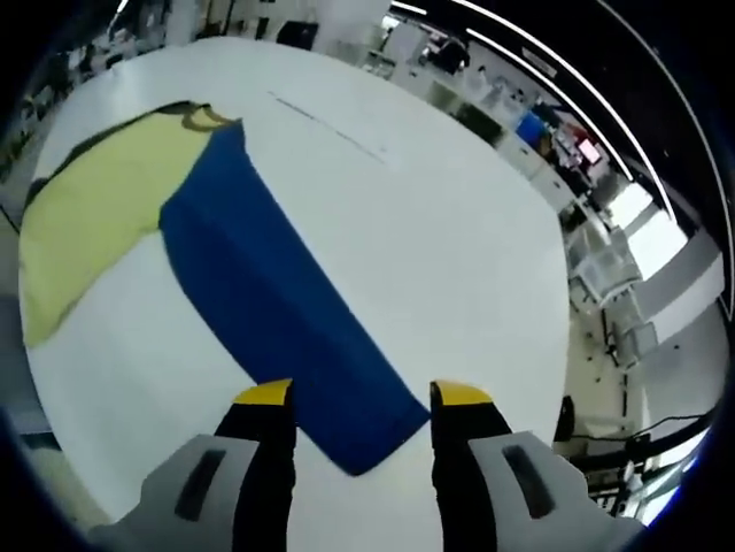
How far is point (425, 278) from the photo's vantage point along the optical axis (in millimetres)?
261

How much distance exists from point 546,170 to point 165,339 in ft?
7.643

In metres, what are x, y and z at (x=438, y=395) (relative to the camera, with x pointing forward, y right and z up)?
(0.092, 0.032, -0.050)

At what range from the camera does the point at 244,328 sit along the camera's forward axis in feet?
0.550

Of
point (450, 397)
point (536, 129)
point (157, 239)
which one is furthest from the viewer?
point (536, 129)

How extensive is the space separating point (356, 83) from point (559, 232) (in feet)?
2.624

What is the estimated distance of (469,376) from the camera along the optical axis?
0.218m

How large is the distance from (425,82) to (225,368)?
238.9 cm

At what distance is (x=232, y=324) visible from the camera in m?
0.165

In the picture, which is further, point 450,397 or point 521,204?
point 521,204

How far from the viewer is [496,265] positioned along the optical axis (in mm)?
330

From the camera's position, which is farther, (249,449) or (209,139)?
(209,139)

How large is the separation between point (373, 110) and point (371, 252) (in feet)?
1.416

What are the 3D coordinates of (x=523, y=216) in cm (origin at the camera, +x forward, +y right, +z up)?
(48.1, 38.3, 14.3)

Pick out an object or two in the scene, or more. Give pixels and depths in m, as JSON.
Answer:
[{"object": "blue sleeve", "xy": [286, 299], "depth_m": 0.192}, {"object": "collar", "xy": [204, 116], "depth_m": 0.281}]

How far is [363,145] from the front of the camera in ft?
1.204

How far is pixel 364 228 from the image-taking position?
0.878 ft

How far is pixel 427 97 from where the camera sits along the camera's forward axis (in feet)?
5.683
